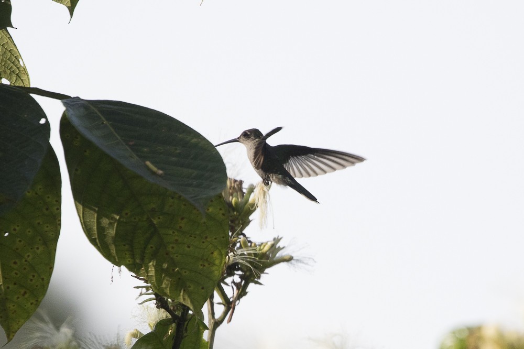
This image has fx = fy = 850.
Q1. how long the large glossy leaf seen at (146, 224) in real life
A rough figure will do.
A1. I'd guess 13 cm.

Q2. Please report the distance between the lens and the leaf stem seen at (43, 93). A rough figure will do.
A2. It's 51 cm away.

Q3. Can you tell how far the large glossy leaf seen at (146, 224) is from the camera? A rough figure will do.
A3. 52 cm.

